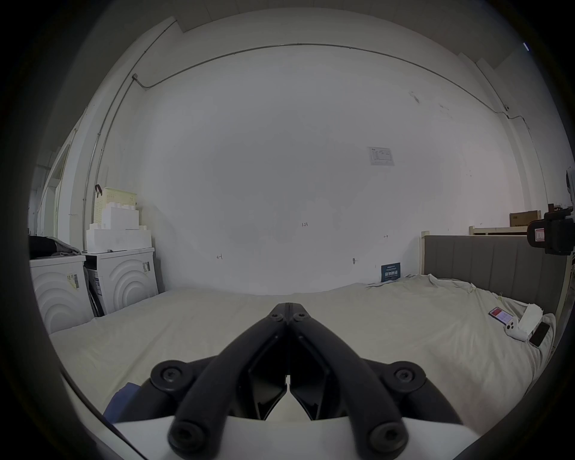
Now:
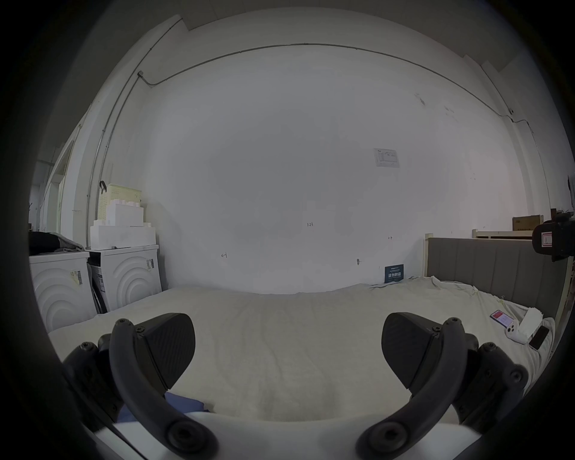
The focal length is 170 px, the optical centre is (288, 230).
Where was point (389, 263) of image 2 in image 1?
[385, 261]
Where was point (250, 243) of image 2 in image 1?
[245, 244]
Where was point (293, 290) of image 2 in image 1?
[289, 291]
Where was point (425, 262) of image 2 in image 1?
[421, 260]
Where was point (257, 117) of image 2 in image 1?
[250, 118]
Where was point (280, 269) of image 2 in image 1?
[275, 270]
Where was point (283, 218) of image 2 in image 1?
[277, 219]
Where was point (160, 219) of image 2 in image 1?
[155, 221]
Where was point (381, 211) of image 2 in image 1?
[377, 210]
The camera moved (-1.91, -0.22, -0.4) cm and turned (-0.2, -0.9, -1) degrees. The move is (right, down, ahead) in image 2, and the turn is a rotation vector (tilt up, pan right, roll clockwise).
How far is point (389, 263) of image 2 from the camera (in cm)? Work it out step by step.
Match in image 1: (385, 261)
Lens distortion: too large to triangulate
Depth by eye ≈ 111.7 cm
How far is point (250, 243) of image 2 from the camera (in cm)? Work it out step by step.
Match in image 1: (245, 244)
Lens distortion: small
Corrected for the turn = (245, 244) rotated by (0.2, 0.9, 1) degrees = (248, 243)
Disparity in x = 248 - 250 = -2 px, too small to triangulate
Depth by eye ≈ 118.7 cm
